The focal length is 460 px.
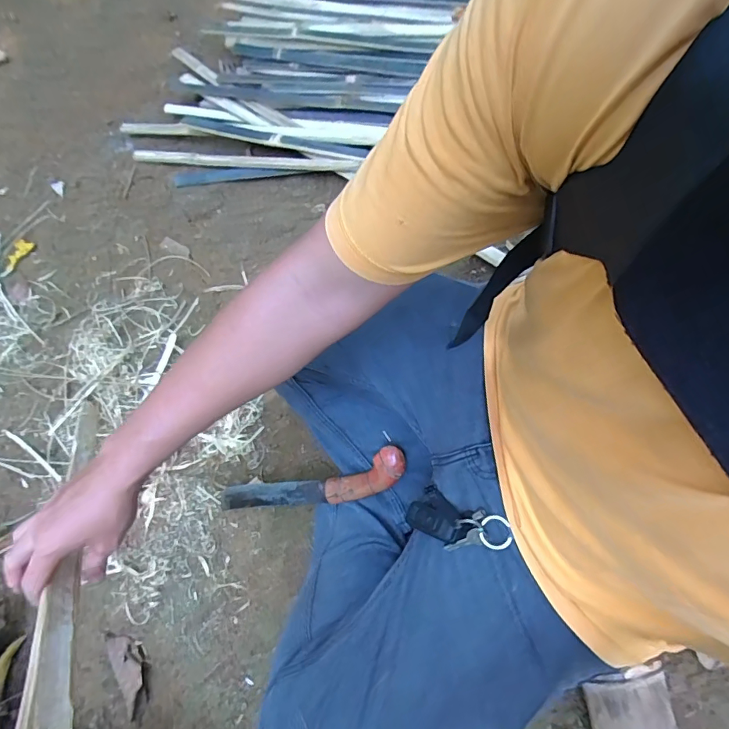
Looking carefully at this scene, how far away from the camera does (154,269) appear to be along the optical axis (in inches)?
39.16

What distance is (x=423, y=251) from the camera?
32.1 cm

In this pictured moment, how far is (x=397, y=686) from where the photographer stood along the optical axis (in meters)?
0.45

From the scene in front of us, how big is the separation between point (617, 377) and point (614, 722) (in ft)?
1.78

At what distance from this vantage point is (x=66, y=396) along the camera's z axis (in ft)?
2.88

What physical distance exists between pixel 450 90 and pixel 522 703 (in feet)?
1.68

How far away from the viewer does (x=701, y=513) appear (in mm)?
222

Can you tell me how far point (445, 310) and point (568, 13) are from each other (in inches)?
14.03

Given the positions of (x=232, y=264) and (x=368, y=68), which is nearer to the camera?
(x=232, y=264)

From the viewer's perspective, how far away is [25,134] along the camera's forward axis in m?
1.26

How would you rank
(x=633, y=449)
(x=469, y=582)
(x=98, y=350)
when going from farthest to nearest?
(x=98, y=350)
(x=469, y=582)
(x=633, y=449)

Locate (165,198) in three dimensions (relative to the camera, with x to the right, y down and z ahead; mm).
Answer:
(-463, -386, 1080)

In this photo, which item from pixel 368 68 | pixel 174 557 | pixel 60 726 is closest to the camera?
pixel 60 726

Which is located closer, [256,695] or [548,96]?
[548,96]

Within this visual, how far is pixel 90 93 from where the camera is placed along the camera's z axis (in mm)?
1249

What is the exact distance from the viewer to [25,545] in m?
0.44

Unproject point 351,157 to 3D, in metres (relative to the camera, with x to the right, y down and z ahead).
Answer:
(-0.027, -0.424, 0.951)

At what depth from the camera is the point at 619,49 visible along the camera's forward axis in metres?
0.19

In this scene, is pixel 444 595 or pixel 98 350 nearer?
pixel 444 595

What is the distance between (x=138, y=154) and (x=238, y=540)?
3.167 ft

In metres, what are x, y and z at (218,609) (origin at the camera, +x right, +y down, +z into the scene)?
(-0.227, 0.381, 0.721)

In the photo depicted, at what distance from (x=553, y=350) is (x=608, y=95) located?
14.7 centimetres

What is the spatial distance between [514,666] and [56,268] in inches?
44.55
